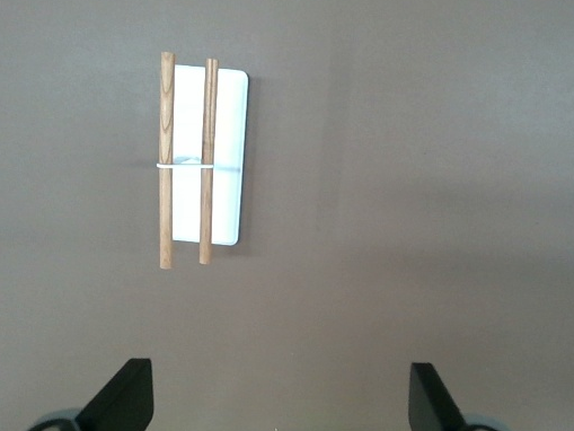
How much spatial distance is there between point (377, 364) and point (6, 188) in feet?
1.972

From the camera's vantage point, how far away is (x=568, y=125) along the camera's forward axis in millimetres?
575

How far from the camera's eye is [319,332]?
0.653m

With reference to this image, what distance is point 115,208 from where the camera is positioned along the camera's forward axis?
63.7 centimetres

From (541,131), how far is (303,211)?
344 millimetres

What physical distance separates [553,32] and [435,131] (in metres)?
0.195

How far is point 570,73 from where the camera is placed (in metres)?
0.562

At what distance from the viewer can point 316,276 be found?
0.638 metres

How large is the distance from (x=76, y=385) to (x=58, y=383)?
0.093 ft

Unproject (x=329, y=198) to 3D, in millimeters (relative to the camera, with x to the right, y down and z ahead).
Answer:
(61, -24, 615)

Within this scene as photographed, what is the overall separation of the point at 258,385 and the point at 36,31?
1.936 ft

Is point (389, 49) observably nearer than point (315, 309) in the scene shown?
Yes

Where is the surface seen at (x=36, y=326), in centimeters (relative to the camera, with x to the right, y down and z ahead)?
(-38.2, 17.0, 67.9)

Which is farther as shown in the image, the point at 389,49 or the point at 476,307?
the point at 476,307

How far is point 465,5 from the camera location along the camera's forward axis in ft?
1.823

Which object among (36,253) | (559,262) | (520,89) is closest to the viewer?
(520,89)

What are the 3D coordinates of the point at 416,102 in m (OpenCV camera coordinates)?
(0.175, -0.153, 0.582)

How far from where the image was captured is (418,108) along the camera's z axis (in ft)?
1.916

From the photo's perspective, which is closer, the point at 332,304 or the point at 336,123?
the point at 336,123

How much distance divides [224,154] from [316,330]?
0.953 ft

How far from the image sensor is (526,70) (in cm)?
56.6

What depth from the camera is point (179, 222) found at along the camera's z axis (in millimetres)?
631

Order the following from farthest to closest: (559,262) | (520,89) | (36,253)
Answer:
(36,253)
(559,262)
(520,89)
